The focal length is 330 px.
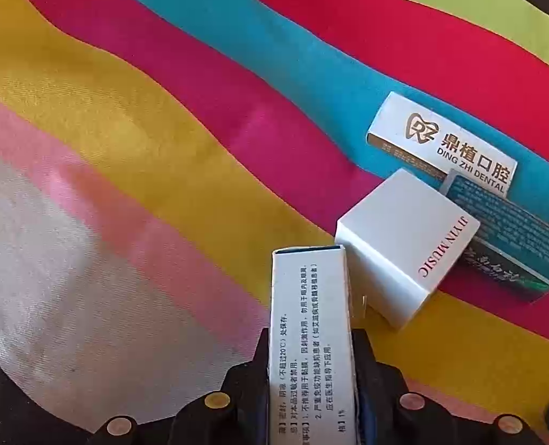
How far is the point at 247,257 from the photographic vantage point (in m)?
0.145

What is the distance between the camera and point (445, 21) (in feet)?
0.571

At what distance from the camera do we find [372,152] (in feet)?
0.573

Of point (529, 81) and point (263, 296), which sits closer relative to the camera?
point (263, 296)

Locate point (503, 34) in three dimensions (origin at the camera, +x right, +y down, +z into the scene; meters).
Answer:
(0.148, -0.134, 0.157)

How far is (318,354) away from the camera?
91 mm

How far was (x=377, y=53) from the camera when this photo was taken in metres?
0.192

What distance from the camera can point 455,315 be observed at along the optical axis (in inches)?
4.83

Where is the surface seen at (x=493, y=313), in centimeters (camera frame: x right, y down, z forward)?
(9.7, 3.9, 12.0)

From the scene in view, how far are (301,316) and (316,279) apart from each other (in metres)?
0.013

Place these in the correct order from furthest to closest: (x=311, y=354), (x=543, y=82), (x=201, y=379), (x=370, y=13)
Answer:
1. (x=370, y=13)
2. (x=543, y=82)
3. (x=201, y=379)
4. (x=311, y=354)

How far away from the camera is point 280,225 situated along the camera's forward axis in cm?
15.3

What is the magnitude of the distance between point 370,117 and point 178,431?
0.178 m

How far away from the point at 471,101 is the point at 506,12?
0.082 metres

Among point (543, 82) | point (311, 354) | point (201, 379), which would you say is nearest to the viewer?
point (311, 354)

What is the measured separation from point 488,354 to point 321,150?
13.0cm

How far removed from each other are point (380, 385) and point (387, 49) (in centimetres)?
20.1

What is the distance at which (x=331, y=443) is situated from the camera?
0.072 metres

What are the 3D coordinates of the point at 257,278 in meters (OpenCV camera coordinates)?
(-0.007, 0.024, 0.139)

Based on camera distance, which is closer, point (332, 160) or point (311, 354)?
point (311, 354)

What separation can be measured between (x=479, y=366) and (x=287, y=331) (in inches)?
3.32

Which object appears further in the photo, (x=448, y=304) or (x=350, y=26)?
(x=350, y=26)

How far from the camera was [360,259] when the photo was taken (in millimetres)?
114
